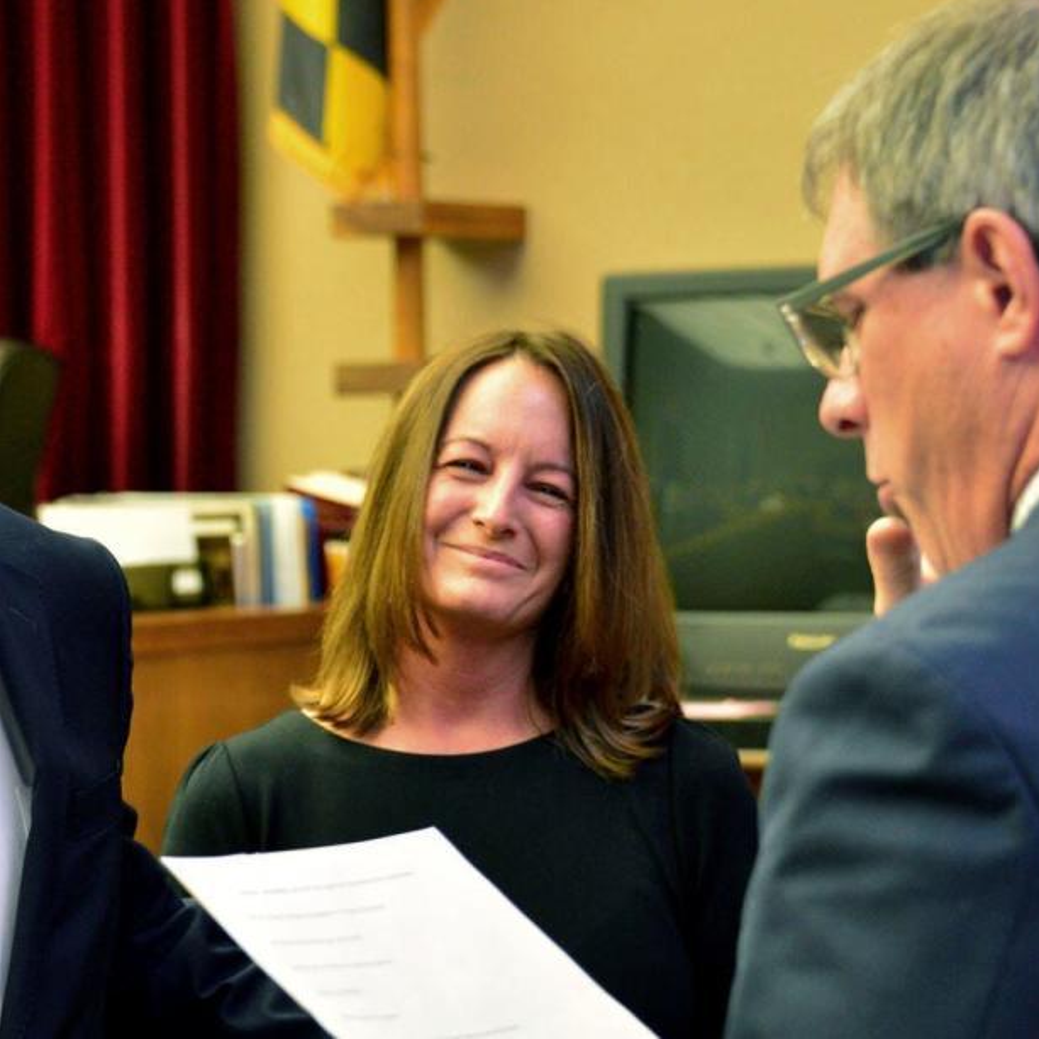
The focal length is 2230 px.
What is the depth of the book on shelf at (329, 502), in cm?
467.2
